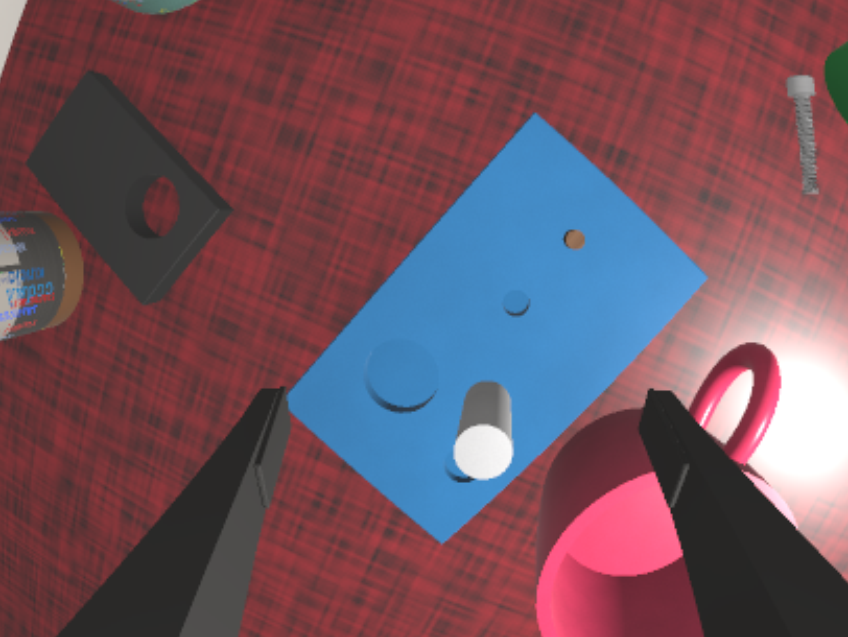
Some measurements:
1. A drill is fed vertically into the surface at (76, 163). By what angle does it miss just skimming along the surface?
90°
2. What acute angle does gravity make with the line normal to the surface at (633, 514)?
0°
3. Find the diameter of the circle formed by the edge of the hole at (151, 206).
3 cm
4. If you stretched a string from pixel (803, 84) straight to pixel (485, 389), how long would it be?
18 cm
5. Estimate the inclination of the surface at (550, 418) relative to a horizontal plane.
0°
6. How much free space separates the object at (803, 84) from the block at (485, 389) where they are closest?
7 cm
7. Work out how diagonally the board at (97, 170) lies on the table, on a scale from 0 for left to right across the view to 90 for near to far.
45°
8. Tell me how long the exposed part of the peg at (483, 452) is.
5 cm
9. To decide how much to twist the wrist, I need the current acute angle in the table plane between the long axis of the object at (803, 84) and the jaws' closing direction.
85°
